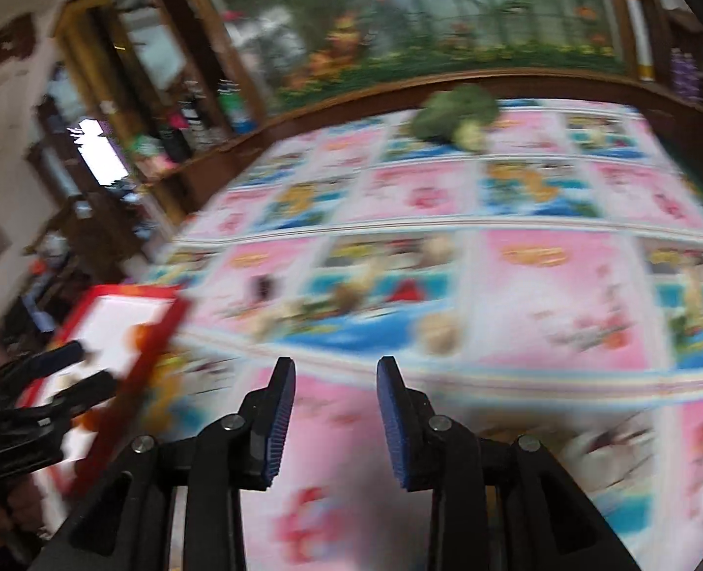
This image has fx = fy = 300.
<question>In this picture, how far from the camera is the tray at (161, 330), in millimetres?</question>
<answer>250</answer>
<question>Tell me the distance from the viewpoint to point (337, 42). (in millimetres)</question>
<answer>937</answer>
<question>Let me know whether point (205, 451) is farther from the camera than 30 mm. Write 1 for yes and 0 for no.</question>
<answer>1</answer>
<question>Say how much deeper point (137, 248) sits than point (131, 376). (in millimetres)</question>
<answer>2729</answer>
